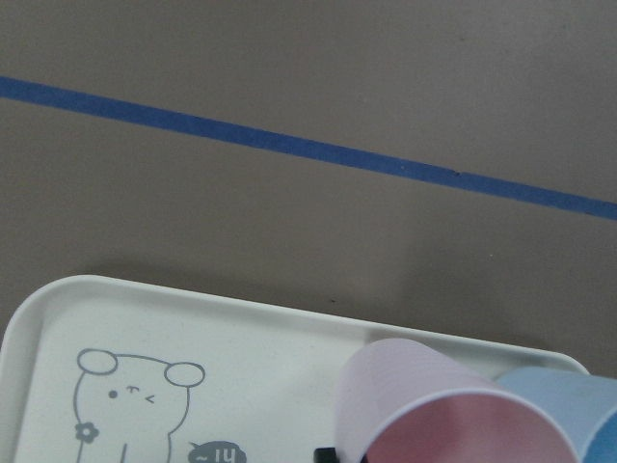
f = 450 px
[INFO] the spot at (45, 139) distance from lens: 0.217 metres
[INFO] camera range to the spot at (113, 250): 0.220 metres
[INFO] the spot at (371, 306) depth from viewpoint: 0.240 metres
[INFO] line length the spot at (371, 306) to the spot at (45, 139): 0.184 metres
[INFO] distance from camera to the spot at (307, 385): 0.231 metres
